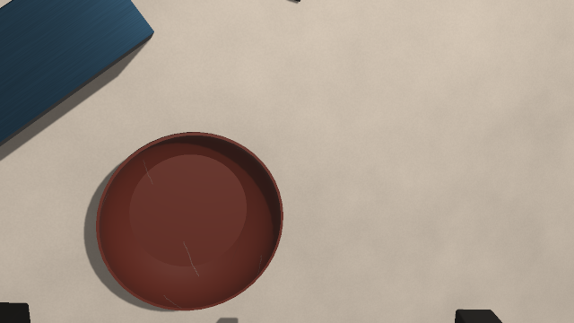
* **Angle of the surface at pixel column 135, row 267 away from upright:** 39°
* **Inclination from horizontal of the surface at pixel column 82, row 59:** 0°
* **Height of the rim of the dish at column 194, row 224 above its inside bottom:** 1.8 centimetres
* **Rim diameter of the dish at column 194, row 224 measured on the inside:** 7.1 centimetres
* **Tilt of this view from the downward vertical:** 20°
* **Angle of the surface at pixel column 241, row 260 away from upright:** 39°
